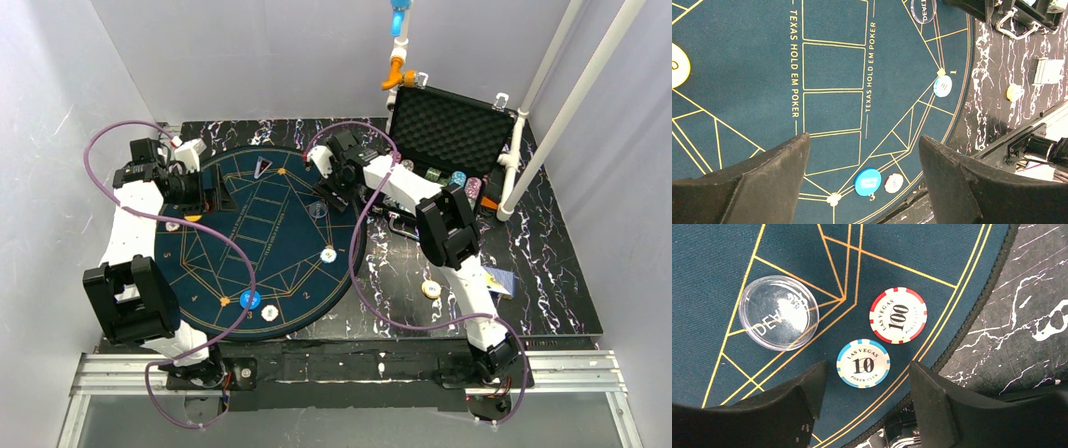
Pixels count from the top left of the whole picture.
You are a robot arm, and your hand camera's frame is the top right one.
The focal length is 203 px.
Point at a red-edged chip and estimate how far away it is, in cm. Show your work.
Pixel: (893, 183)
Edges: (887, 192), (900, 173)
Apparent span = √((900 - 887)² + (192 - 173)²) = 23 px
True span ≈ 4.2 cm
Depth = focal length · true span / apparent span = 203 · 4.2 / 23 = 37.1 cm
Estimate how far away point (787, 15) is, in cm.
23.6
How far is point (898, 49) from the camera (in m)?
0.318
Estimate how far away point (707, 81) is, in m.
0.215
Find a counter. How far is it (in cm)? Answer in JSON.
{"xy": [989, 121], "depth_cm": 49.7}
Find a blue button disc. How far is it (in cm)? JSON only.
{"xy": [867, 181], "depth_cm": 34.5}
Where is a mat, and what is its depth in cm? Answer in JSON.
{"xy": [742, 107], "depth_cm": 23.7}
